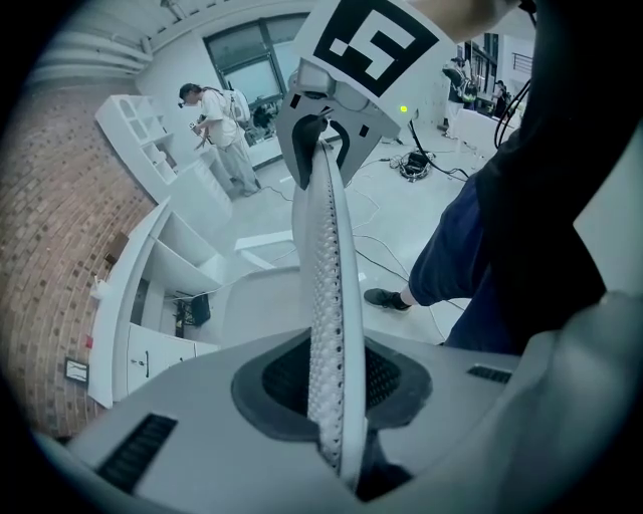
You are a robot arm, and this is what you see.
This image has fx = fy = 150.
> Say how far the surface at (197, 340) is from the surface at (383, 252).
156.1 cm
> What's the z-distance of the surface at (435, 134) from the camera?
203.1 cm
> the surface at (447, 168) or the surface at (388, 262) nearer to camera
the surface at (388, 262)
